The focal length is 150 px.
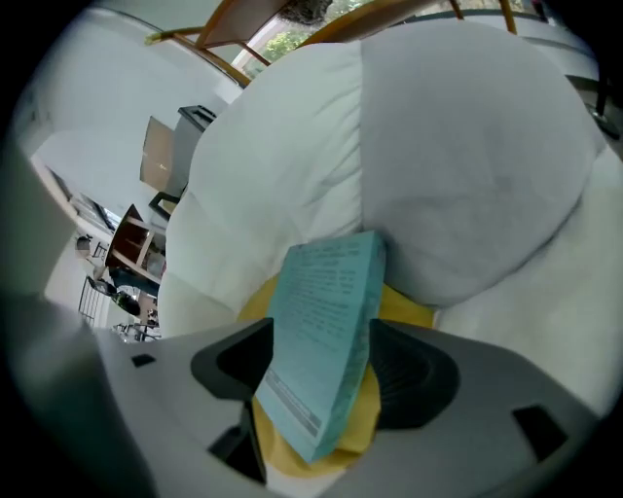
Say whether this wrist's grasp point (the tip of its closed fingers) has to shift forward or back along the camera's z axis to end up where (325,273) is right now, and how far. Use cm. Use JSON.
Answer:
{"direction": "forward", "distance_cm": 5.7}

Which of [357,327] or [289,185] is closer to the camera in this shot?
[357,327]

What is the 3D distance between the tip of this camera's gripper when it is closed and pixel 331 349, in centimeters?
4.0

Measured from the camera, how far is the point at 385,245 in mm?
147

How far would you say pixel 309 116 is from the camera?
143 mm

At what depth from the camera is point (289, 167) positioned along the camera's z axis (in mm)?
188

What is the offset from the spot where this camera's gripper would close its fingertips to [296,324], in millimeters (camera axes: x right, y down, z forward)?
(-19, 34, 55)

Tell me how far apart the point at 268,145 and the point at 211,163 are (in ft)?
0.517

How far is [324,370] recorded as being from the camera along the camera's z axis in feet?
0.359

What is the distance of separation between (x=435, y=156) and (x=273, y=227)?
25.3cm

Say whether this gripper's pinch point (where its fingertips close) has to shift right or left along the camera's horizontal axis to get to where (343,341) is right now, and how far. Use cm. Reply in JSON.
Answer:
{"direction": "right", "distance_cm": 2.7}

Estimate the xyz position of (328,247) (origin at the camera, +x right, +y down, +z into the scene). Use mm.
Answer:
(12, -3, 178)

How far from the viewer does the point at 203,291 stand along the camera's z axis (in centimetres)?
31.9

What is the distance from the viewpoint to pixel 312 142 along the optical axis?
15.6 centimetres

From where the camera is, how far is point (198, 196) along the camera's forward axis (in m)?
0.279

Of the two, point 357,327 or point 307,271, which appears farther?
point 307,271

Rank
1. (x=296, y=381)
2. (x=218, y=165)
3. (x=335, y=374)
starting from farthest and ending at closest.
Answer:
(x=218, y=165) > (x=296, y=381) > (x=335, y=374)

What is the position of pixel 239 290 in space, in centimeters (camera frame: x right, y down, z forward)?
(-18.8, 9.6, 32.1)

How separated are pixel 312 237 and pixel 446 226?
18.8 cm

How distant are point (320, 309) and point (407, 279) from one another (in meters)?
0.095

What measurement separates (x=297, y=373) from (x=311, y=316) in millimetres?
64

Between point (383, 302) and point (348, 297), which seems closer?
point (348, 297)

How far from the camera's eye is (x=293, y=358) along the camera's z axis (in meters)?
0.140

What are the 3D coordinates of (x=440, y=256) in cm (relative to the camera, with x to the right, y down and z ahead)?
(9.7, 0.5, 9.9)

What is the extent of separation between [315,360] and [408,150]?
0.650 feet

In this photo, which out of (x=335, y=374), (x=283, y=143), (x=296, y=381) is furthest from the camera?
(x=283, y=143)

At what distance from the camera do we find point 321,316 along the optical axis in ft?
0.461
